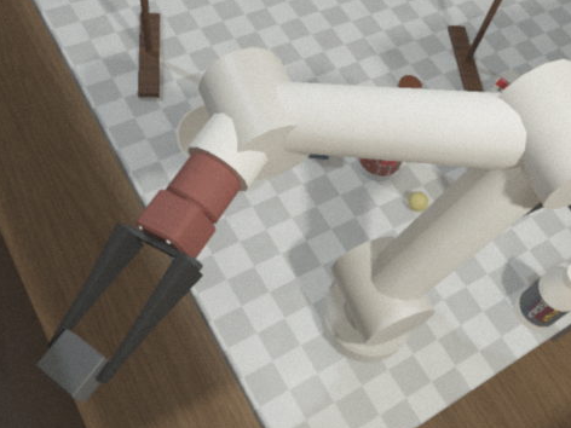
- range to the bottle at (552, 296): 78.8 centimetres.
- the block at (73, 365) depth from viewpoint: 56.1 centimetres.
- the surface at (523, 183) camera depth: 55.8 centimetres.
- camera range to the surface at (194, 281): 59.1 centimetres.
